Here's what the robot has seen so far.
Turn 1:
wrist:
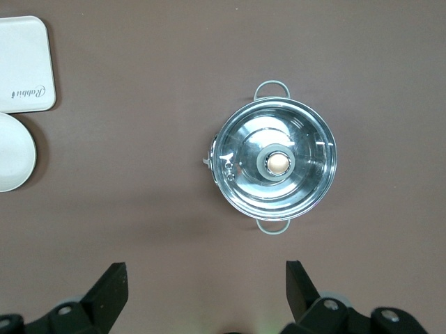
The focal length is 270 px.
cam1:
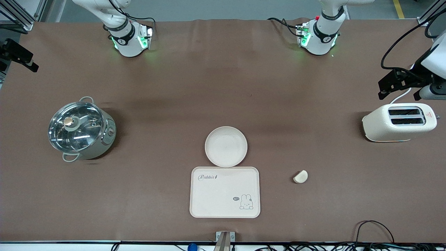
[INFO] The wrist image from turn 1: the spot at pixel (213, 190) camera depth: 66.7 centimeters
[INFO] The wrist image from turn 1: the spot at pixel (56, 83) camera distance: 65.8 centimeters
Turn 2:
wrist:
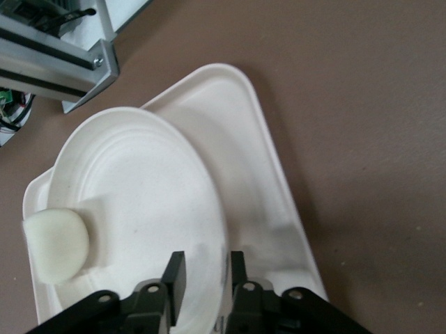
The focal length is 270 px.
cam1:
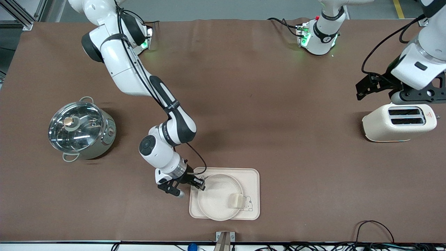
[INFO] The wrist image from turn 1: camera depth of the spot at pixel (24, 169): 67.4 centimeters
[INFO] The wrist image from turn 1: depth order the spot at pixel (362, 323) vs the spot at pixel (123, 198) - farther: The spot at pixel (123, 198)
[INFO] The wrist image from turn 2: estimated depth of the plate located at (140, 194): 22.1 centimeters
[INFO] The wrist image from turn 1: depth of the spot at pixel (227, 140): 55.1 centimeters
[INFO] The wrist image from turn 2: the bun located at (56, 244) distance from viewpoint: 21.4 centimeters
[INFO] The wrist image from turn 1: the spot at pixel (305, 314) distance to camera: 10.5 centimeters
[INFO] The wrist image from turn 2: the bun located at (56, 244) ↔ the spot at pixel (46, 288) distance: 12.8 centimeters
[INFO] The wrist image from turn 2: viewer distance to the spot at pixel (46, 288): 29.7 centimeters
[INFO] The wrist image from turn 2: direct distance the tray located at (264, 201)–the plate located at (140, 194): 10.5 centimeters
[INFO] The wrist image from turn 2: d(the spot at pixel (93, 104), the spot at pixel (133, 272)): 17.1 centimeters
